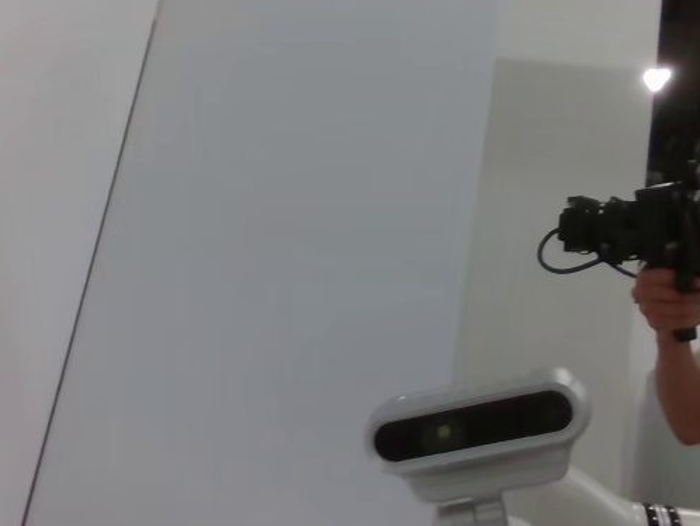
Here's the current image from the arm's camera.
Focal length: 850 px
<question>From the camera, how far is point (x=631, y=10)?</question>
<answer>2.073 m</answer>
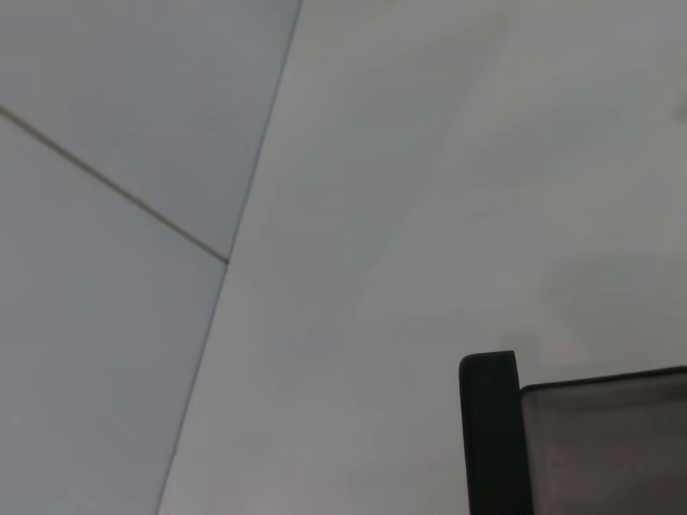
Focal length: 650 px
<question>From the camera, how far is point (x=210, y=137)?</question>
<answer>0.484 m</answer>
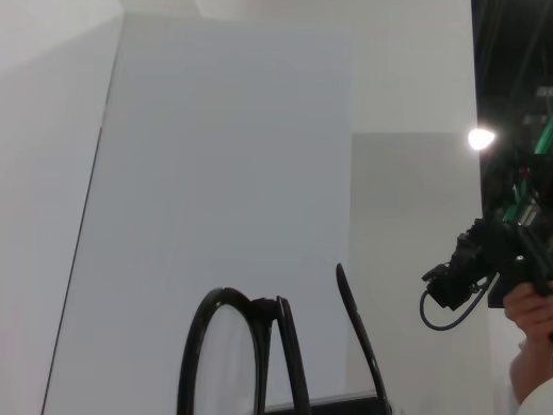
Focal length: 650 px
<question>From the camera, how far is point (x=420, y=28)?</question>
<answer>2.288 m</answer>
